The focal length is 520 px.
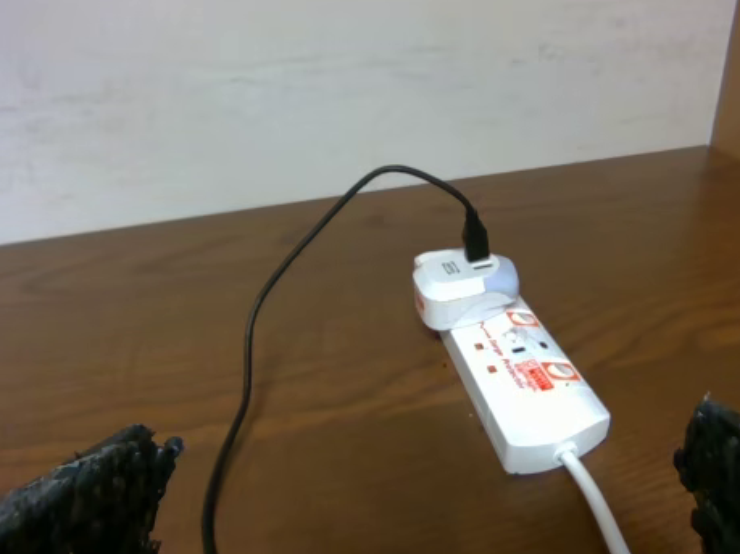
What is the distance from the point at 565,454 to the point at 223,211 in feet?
1.52

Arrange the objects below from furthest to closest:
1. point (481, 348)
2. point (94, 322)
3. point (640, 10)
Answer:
point (640, 10)
point (94, 322)
point (481, 348)

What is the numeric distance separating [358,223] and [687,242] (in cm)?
31.8

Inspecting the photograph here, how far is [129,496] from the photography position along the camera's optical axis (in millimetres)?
88

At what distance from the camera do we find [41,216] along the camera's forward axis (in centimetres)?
57.7

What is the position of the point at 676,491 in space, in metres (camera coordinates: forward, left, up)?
(0.256, -0.156, -0.110)

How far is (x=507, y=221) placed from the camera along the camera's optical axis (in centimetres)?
52.5

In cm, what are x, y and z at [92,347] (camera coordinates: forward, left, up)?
(41.5, 21.2, -5.4)

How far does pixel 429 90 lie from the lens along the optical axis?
57.0 cm

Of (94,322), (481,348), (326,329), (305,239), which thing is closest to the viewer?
(481,348)

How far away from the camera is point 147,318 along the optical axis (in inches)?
17.30

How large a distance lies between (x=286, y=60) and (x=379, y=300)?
0.906 feet

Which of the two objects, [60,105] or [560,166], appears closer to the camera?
[60,105]

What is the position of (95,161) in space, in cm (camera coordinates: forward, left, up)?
(55.6, 28.2, 11.9)

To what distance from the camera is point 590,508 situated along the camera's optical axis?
244mm

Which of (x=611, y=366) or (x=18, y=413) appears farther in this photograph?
(x=18, y=413)

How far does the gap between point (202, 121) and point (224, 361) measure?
0.29 metres

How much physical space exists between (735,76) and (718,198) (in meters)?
0.18

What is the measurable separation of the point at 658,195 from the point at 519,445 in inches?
15.96

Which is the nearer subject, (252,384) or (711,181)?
(252,384)

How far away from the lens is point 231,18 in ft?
1.67

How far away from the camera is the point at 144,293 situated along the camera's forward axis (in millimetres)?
473

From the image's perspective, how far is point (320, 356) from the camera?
377 mm
